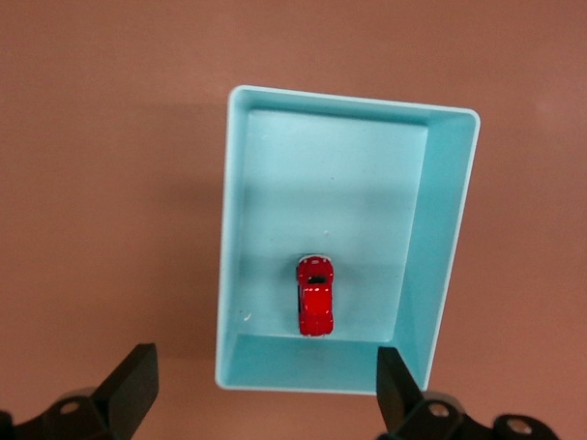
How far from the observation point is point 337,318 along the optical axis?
50.9cm

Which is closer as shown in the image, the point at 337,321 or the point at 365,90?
the point at 365,90

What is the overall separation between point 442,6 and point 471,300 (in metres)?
0.376

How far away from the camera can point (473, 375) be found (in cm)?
54.3

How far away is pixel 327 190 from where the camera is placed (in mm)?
468

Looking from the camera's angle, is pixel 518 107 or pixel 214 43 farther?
pixel 518 107

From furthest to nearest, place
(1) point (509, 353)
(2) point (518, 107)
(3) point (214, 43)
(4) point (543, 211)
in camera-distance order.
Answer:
(1) point (509, 353)
(4) point (543, 211)
(2) point (518, 107)
(3) point (214, 43)

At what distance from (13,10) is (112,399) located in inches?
18.79

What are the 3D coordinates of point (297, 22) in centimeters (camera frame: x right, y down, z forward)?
(0.4, -22.4, 42.3)

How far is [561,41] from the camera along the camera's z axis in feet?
1.447

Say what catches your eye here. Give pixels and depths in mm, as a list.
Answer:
- box (438, 238): 417 mm
- beetle toy (315, 297): 460 mm

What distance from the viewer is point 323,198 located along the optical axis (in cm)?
47.1

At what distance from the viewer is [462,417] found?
10.2cm

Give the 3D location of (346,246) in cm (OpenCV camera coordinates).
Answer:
(6.9, 3.4, 48.7)

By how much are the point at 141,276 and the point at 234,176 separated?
8.03 inches

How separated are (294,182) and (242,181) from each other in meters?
0.064

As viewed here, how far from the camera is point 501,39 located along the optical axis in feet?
1.434

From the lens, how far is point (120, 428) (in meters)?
0.118
